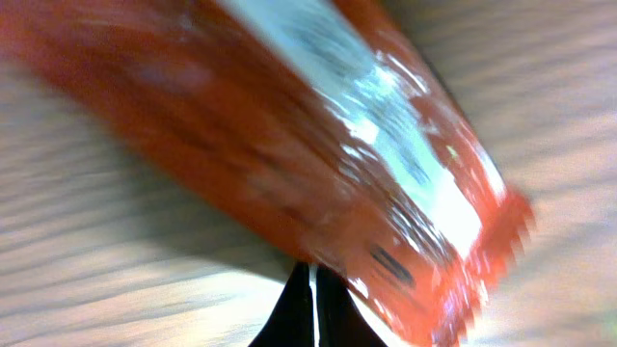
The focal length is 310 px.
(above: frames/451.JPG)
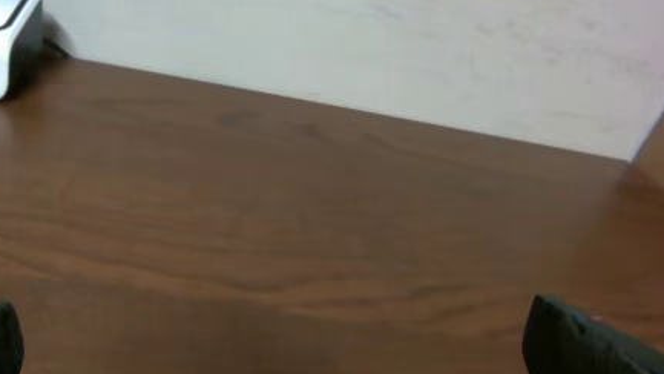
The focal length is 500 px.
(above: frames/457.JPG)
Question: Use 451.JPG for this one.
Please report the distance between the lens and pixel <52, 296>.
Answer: The estimated depth of pixel <52, 296> from the camera is 9.1 cm.

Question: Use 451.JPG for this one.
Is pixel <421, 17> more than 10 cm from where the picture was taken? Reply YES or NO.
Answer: NO.

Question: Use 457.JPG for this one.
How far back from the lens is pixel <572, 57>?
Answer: The distance between the camera and pixel <572, 57> comes out to 61.2 cm.

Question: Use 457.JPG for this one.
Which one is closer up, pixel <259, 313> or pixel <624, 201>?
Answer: Between pixel <624, 201> and pixel <259, 313>, the nearer to the camera turns out to be pixel <259, 313>.

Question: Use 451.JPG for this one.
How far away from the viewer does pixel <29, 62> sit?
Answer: The distance between the lens and pixel <29, 62> is 6.5 cm.

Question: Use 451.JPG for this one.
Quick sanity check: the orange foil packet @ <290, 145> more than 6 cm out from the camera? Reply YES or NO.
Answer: YES.

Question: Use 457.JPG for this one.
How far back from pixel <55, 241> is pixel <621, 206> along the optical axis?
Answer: The distance from the camera to pixel <621, 206> minus the distance to pixel <55, 241> comes out to 25.9 cm.

